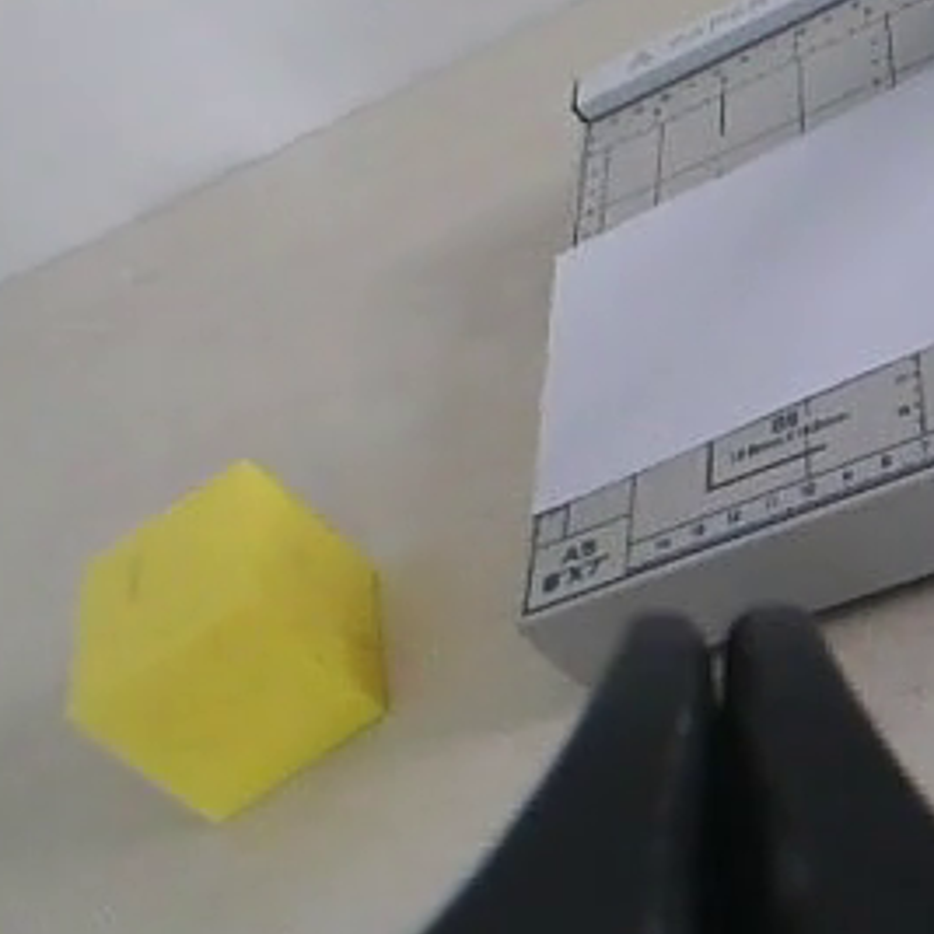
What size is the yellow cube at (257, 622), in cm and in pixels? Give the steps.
Real span ≈ 8.7 cm
Edge pixels: (89, 734), (357, 557)
Span in pixels = √((357 − 89)² + (734 − 557)²) = 321 px
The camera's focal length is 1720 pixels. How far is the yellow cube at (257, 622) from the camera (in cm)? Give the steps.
Distance = focal length × real span / span in pixels = 1720 × 8.7 / 321 = 46.6 cm
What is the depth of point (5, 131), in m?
0.795
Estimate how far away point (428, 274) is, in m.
0.648
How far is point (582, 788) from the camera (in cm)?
9.1
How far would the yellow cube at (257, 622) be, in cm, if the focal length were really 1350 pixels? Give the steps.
Distance = focal length × real span / span in pixels = 1350 × 8.7 / 321 = 36.6 cm
